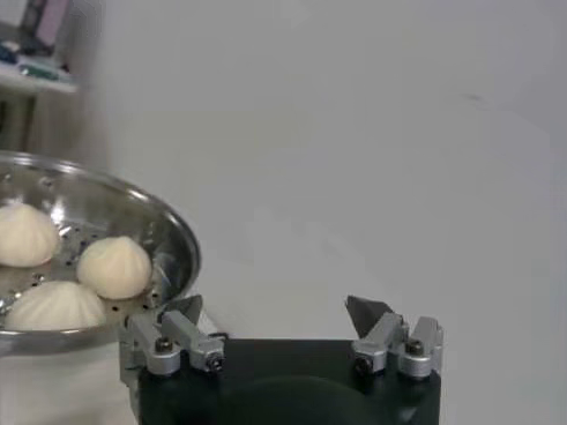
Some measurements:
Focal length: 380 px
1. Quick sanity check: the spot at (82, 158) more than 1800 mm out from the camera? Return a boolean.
false
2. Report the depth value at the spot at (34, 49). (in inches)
about 36.4 in
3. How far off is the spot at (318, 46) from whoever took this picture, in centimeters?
about 52.3 cm
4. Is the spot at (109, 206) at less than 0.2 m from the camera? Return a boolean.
false
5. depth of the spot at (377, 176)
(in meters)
about 0.449 m
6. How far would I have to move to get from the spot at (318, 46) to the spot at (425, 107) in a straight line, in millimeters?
about 189 mm
